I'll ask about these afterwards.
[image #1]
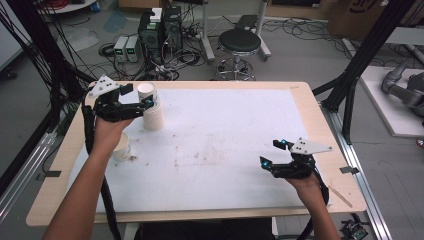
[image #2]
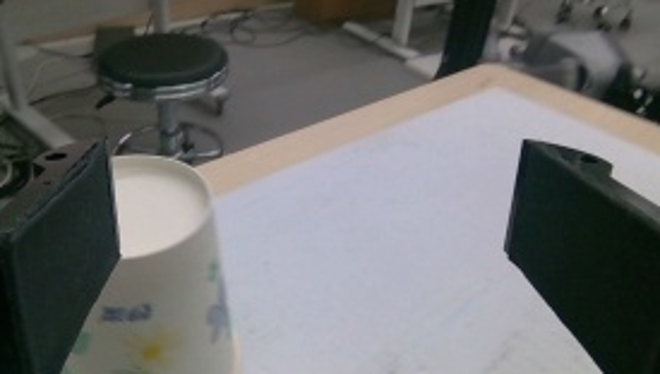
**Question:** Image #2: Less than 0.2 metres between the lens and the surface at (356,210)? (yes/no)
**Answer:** no

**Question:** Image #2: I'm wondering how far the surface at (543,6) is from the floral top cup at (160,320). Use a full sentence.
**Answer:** The straight-line distance between the floral top cup at (160,320) and the surface at (543,6) is 3.657 metres.

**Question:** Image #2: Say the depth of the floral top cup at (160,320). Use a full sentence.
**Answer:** The distance from the camera to the floral top cup at (160,320) is 0.153 metres.

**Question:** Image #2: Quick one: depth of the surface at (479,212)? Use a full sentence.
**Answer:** From where the picture was taken, the surface at (479,212) is about 0.472 metres away.

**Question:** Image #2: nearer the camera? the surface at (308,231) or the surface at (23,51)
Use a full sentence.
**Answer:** Weighing the surface at (308,231) against the surface at (23,51) for camera distance, the nearer is the surface at (308,231).

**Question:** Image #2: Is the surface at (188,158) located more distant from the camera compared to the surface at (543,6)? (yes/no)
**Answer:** no

